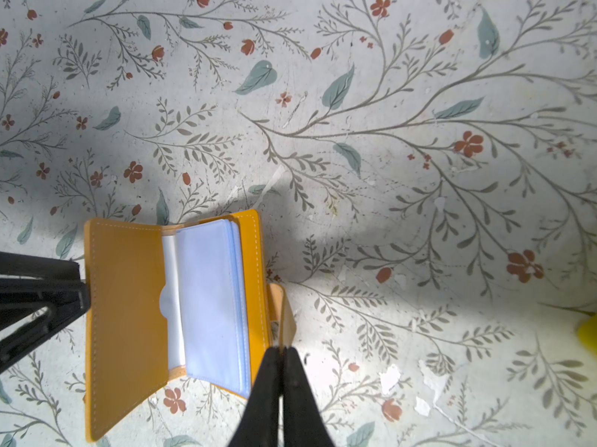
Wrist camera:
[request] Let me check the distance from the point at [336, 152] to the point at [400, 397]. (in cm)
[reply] Roughly 15.5 centimeters in a straight line.
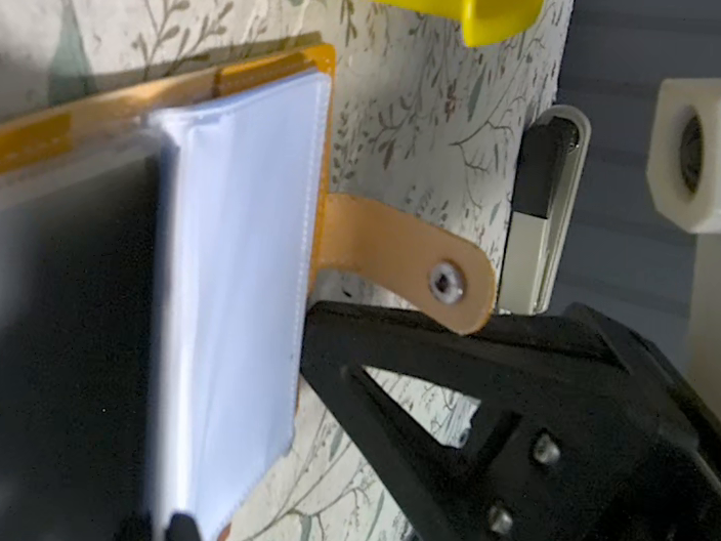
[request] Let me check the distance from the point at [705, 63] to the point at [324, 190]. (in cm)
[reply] Roughly 58.8 centimeters in a straight line.
